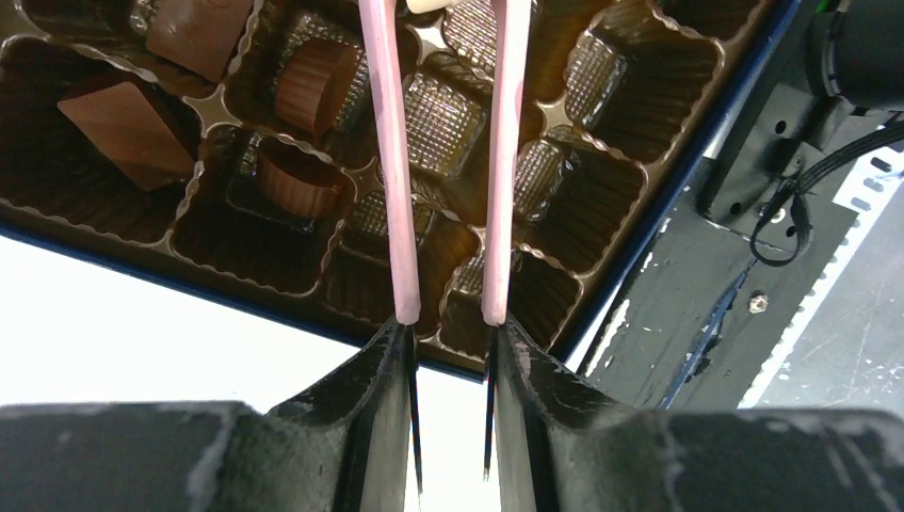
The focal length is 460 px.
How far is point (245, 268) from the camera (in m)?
0.138
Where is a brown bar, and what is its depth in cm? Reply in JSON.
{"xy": [111, 106], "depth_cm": 12.8}
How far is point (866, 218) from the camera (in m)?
0.252
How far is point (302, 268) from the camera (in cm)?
14.9
